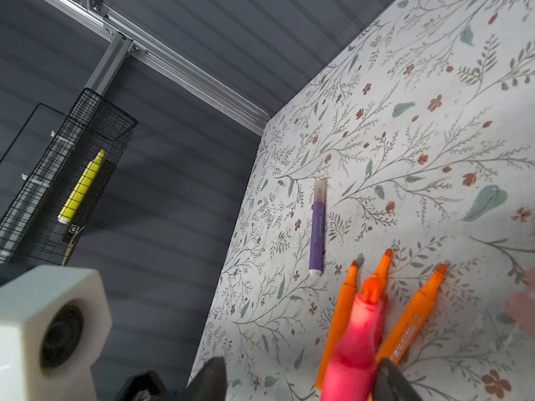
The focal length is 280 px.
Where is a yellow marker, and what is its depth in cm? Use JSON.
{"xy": [94, 164], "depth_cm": 45.4}
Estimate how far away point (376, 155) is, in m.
0.340
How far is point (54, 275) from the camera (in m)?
0.088
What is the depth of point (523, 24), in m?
0.239
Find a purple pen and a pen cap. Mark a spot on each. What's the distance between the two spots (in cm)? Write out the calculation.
Purple pen: pixel (318, 216), depth ≈ 37.5 cm
Pen cap: pixel (318, 181), depth ≈ 40.9 cm
Gap in the image plane ≈ 4.7 cm
Depth gap = 40.9 - 37.5 = 3.4 cm
Straight-line distance = √(gap in the image plane² + depth gap²) = √(4.7² + 3.4²) = 5.8 cm
